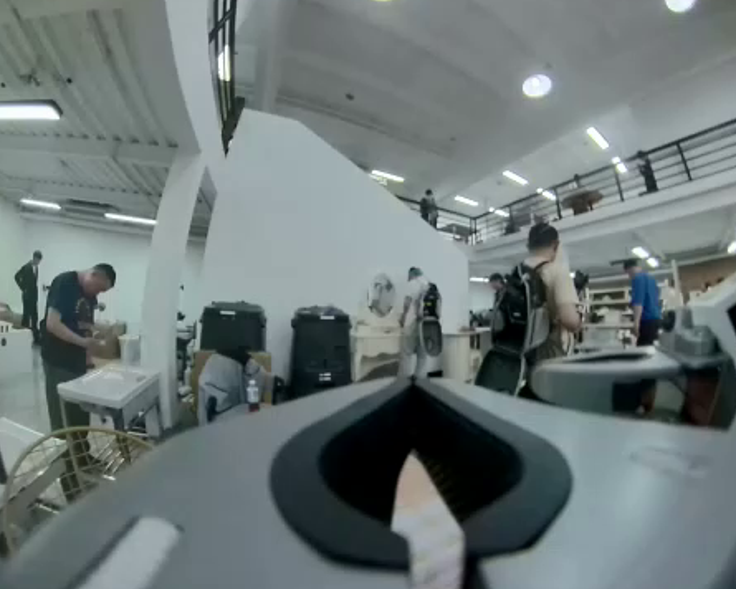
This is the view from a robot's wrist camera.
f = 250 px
I'd like the distance from the camera to pixel (389, 351). A rough figure will do. -> 3.2 metres.
I'd like the distance from the camera to pixel (286, 209). A rough figure will do. -> 3.0 metres.
I'd like the distance from the camera to pixel (389, 346). A rough figure will do. -> 3.2 metres.
